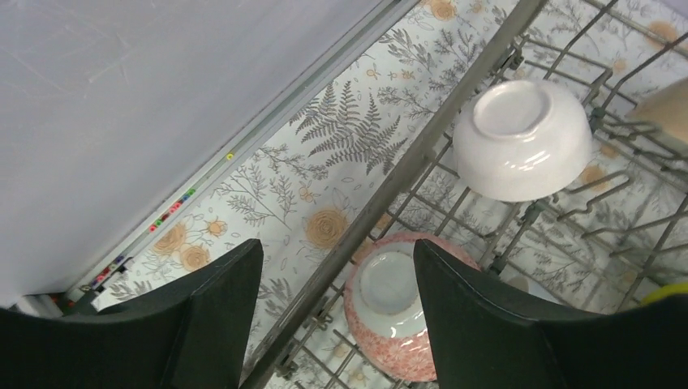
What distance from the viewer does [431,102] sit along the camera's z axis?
395mm

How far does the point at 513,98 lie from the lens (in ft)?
0.887

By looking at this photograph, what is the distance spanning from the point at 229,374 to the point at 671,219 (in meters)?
0.453

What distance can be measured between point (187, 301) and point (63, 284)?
1.361 feet

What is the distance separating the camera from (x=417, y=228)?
0.364 m

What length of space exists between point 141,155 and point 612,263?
48.2 cm

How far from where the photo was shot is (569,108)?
0.258 meters

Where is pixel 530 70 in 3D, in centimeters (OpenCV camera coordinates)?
(21.4, -14.9, 40.1)

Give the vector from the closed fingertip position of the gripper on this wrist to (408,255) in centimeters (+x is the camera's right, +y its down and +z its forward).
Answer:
(4.8, 2.3, 10.4)

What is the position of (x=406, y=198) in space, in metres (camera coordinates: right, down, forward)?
(0.063, 0.001, 0.367)

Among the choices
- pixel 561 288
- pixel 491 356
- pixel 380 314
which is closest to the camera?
pixel 491 356

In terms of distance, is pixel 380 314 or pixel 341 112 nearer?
pixel 380 314

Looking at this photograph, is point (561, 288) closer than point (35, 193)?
No

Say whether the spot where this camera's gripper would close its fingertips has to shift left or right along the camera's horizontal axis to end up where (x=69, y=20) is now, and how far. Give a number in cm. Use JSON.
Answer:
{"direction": "left", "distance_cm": 16.4}

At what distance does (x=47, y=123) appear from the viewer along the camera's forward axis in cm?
24.3

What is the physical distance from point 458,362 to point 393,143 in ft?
1.019

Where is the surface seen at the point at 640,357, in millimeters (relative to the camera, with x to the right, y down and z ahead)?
(35, 19, 41)

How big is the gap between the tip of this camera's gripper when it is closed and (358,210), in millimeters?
221

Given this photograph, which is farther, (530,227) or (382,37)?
(382,37)

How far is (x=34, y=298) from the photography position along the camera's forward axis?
0.365m

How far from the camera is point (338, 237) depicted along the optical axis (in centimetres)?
36.3

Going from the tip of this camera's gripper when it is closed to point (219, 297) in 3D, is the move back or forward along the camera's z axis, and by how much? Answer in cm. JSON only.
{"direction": "back", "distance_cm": 5.5}

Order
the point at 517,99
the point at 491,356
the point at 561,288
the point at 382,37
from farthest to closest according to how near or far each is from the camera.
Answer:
the point at 382,37
the point at 561,288
the point at 517,99
the point at 491,356

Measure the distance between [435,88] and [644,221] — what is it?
10.24 inches

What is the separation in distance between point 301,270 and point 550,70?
358 millimetres

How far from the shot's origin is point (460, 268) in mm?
105

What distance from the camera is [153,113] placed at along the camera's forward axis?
309 mm
